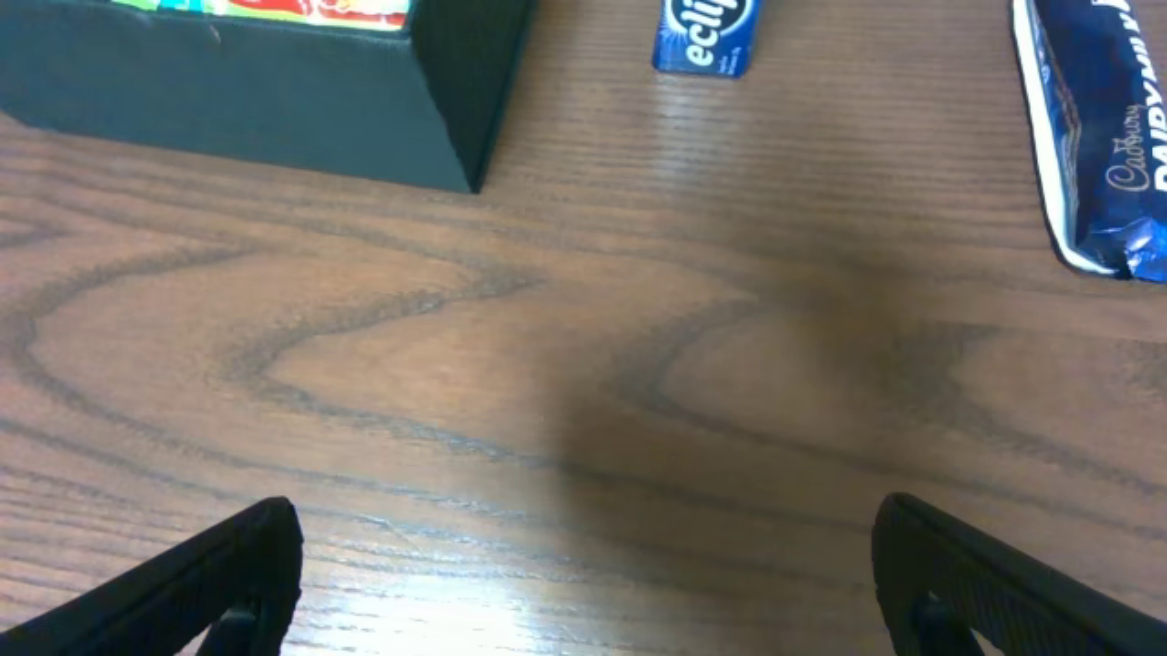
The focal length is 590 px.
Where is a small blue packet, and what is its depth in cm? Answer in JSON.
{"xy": [706, 55], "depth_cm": 23.3}
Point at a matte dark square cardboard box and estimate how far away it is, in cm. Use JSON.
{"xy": [347, 101], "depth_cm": 18.9}
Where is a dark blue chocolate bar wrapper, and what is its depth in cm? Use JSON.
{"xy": [1087, 71], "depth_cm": 21.2}
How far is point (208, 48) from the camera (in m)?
0.18
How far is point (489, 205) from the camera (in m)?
0.23
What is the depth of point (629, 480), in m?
0.19
